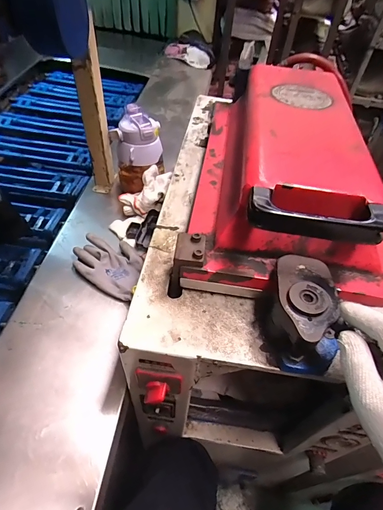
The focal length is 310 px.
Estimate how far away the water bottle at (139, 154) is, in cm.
71.1
